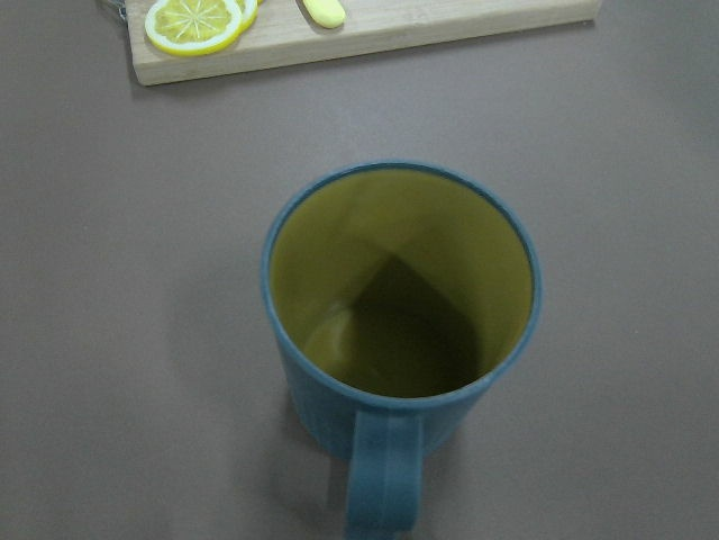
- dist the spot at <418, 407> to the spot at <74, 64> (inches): 12.9
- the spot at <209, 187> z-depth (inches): 11.3
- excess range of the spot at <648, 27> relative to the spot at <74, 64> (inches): 2.3
